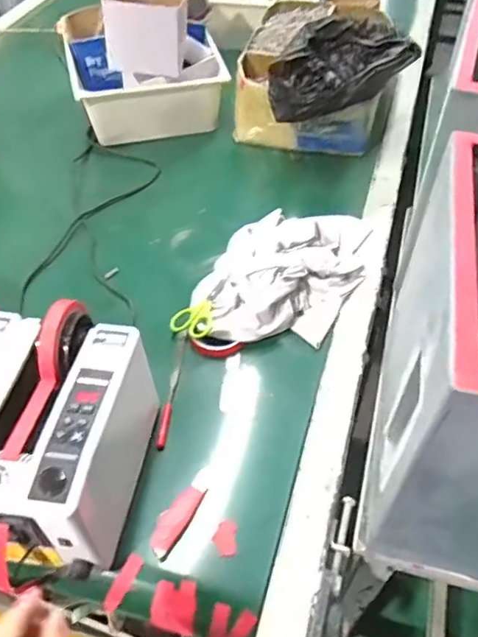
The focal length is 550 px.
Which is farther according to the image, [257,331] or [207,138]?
[207,138]

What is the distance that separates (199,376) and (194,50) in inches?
27.28

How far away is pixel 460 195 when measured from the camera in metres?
0.469

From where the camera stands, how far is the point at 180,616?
21.40 inches

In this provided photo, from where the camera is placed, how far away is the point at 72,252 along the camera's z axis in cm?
88.7

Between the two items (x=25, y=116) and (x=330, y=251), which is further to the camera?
(x=25, y=116)

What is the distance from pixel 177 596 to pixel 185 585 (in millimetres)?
13

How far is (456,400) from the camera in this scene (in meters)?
0.343

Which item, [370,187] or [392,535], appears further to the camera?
[370,187]

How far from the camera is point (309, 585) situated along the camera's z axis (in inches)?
21.25

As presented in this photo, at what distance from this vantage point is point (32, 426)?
1.761 feet

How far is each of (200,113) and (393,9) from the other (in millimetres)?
1454

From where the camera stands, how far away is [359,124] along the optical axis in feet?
3.281

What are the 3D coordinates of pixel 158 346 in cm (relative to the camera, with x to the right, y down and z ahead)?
(-11.1, 3.9, 76.4)

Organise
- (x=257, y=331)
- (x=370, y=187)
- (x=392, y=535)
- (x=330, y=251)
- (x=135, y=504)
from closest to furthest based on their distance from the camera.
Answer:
(x=392, y=535) < (x=135, y=504) < (x=257, y=331) < (x=330, y=251) < (x=370, y=187)

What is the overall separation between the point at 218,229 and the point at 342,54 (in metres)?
0.442

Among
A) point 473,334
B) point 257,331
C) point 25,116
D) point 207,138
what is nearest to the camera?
point 473,334

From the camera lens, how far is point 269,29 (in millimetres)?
1143

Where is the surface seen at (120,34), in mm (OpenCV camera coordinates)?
(-205, -491, 967)

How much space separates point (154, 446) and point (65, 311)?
19.2 centimetres

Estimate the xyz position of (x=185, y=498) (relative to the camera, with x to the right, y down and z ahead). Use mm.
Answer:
(-59, 201, 611)

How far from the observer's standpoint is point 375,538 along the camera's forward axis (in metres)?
0.548

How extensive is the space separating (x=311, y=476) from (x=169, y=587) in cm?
18.9
